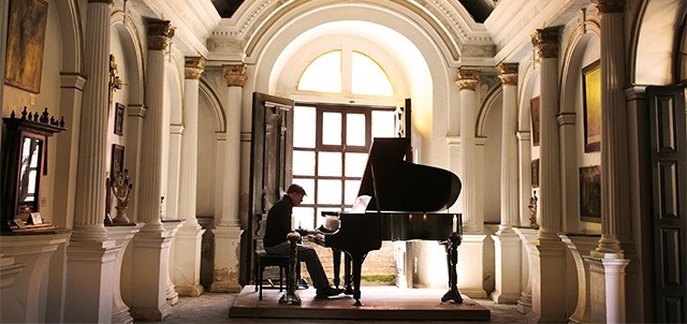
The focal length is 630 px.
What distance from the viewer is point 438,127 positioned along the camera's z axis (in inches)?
398

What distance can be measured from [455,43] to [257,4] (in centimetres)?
317

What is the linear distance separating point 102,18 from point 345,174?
5936 millimetres

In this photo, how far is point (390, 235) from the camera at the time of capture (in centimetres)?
721

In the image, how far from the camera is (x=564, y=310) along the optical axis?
7520mm

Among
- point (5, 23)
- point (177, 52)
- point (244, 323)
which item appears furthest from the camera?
point (177, 52)

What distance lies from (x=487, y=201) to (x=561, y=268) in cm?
270

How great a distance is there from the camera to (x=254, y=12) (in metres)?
9.79

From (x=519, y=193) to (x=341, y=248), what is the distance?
3.36 metres

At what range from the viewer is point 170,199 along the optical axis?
8.88 m

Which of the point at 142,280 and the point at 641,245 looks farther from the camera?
the point at 142,280

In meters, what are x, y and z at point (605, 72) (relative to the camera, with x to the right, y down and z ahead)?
(2.52, -0.86, 6.07)

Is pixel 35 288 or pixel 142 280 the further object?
pixel 142 280

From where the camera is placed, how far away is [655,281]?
18.6 feet

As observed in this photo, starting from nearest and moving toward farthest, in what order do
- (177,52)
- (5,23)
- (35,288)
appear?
(5,23)
(35,288)
(177,52)

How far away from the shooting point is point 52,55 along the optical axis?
18.5ft

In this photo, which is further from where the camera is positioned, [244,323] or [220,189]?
[220,189]

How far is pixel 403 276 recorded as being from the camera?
10.2 meters

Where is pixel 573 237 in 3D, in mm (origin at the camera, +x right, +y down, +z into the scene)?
(2420, 795, 6652)

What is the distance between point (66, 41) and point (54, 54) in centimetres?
19

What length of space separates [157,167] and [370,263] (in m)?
4.52

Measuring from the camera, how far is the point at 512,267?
917cm

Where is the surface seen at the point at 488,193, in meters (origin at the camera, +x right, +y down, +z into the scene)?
(2.34, 0.51, 10.18)
